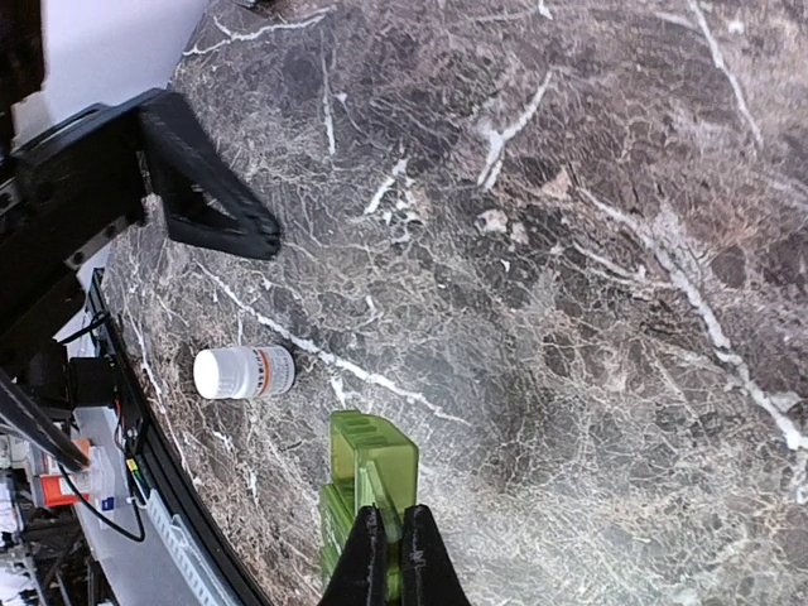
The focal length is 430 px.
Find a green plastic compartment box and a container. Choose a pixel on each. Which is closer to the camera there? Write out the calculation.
Green plastic compartment box: at (374, 460), depth ≈ 10.1 cm
Container: at (234, 371), depth ≈ 23.6 cm
Depths: 10.1 < 23.6
Answer: green plastic compartment box
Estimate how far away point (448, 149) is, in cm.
21.8
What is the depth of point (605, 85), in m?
0.169
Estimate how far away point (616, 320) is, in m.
0.166
